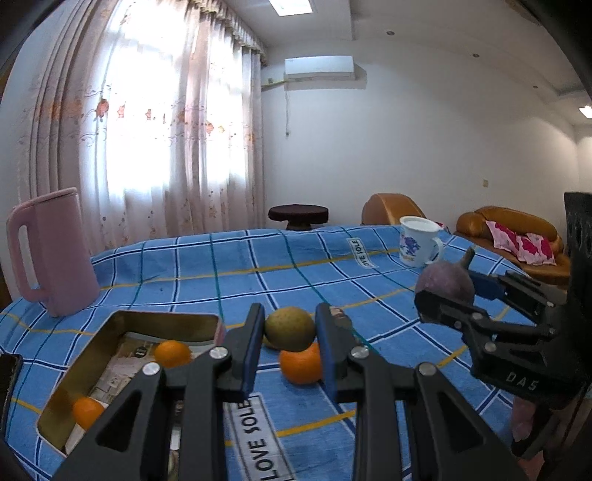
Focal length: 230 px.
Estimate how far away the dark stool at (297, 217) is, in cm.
225.3
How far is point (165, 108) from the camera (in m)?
1.04
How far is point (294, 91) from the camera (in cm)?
220.1
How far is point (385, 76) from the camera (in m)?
1.88
